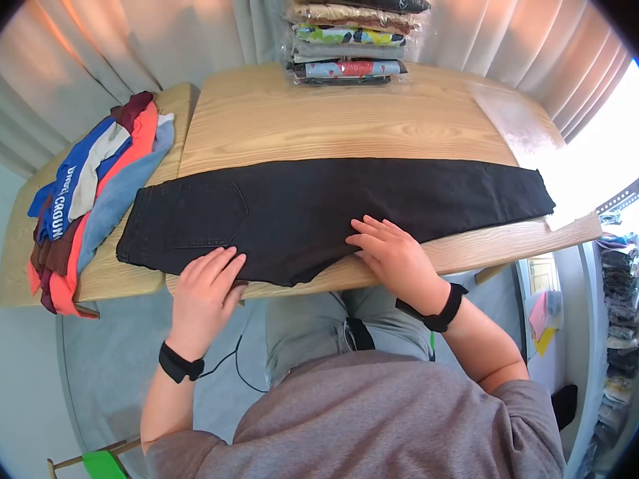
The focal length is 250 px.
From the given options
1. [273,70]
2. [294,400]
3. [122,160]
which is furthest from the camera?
[273,70]

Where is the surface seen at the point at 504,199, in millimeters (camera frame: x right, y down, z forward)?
(360, -81, 372)

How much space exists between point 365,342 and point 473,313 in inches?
7.64

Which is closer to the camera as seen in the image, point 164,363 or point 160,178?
point 164,363

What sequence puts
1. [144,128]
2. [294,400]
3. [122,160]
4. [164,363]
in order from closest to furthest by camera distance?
[294,400], [164,363], [122,160], [144,128]

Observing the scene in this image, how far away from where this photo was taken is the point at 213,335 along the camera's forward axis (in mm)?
269

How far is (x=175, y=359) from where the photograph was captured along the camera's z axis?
9.35 inches

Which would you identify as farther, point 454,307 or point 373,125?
point 373,125

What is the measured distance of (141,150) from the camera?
398 millimetres

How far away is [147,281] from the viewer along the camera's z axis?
33.8 centimetres

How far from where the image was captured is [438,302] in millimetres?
262

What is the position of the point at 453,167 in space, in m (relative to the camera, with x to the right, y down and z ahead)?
(0.243, -0.132, 0.384)

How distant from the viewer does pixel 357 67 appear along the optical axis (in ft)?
1.39

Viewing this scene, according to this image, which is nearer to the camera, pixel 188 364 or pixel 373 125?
pixel 188 364

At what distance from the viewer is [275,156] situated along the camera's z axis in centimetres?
39.1

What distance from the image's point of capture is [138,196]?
0.34m

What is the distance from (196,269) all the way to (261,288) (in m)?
0.09

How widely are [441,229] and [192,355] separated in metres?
0.40

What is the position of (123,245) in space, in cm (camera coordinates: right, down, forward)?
(-31.6, 0.7, 30.3)

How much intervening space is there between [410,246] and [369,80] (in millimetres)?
411

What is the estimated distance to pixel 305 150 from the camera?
1.297ft

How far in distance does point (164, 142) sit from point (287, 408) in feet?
1.74

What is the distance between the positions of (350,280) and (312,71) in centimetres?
41.8
